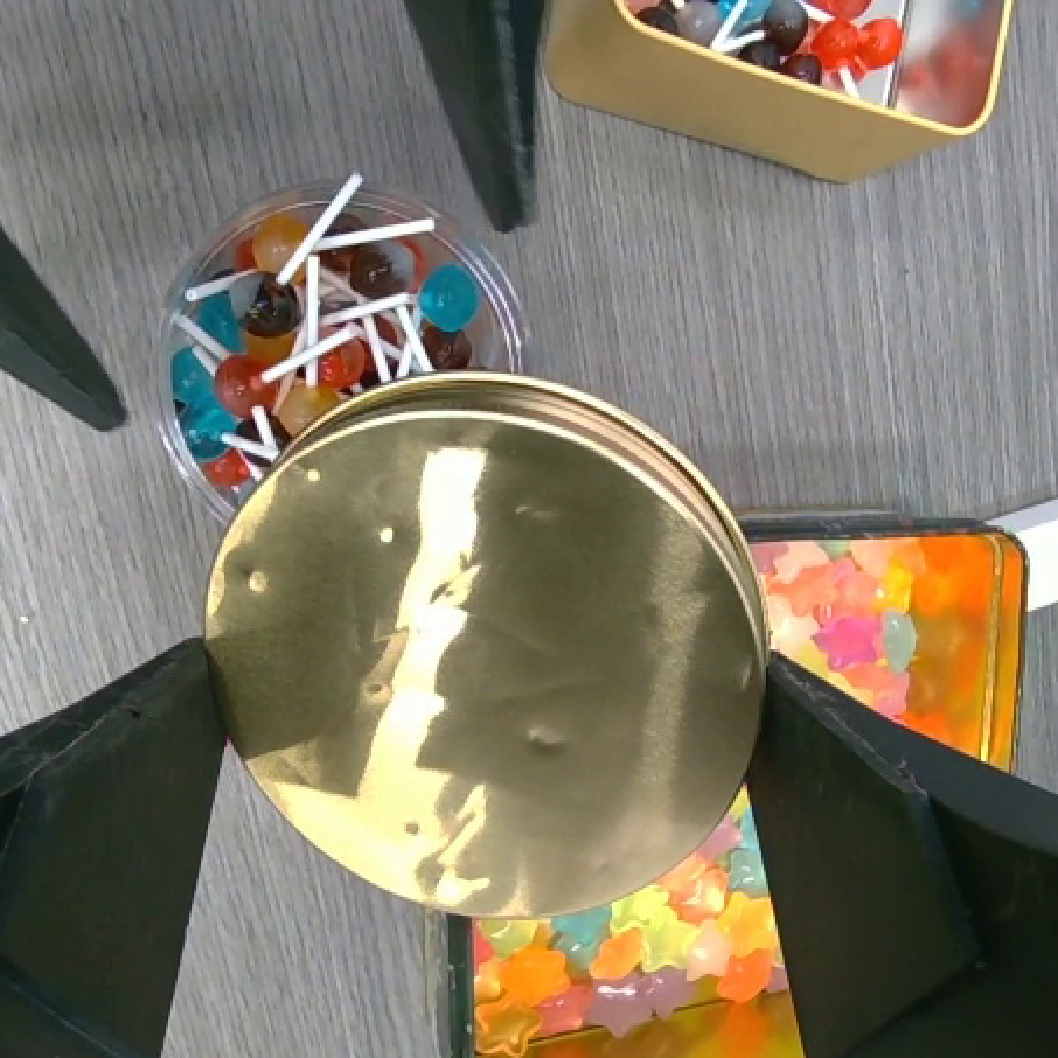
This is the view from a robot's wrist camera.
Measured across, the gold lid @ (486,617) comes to 7.9 cm.
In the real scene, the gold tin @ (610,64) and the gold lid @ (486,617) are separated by 17.6 cm, point to point.
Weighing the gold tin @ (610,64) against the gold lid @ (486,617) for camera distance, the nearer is the gold lid.
